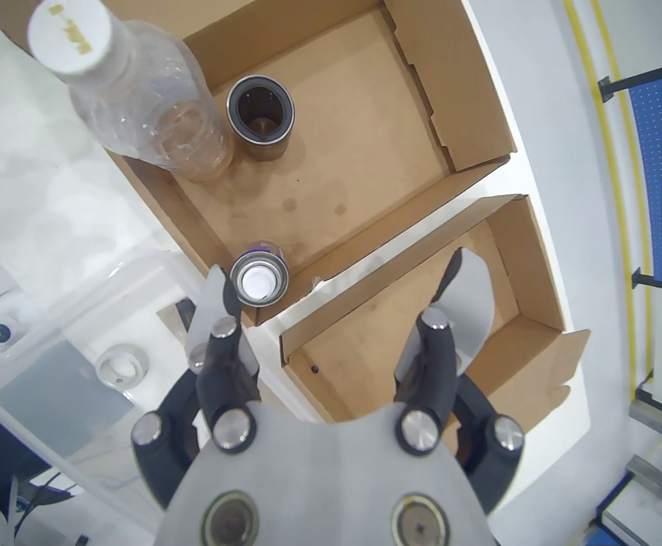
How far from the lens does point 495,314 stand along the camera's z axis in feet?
1.208

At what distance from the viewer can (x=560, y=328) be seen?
321mm

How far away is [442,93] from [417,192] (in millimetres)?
105

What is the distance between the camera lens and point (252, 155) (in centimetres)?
23.8

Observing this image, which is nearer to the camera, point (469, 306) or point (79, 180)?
point (469, 306)

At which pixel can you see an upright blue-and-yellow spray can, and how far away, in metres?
(257, 279), 0.174 metres

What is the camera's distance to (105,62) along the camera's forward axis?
0.075 metres

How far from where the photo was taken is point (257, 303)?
182 mm

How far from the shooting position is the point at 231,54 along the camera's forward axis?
20.5 centimetres

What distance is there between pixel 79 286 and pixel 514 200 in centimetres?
47.7

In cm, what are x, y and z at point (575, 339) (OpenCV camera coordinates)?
(35.4, 11.1, 33.4)

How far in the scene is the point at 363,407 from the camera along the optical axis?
0.347m

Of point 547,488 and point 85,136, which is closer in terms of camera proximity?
point 85,136

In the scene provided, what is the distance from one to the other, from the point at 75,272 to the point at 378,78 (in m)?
0.379

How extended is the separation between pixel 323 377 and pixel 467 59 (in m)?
0.382

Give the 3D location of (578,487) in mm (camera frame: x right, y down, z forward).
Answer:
(2516, 2267, 2142)

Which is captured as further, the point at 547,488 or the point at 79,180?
the point at 547,488

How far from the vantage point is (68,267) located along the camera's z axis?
9.22 inches
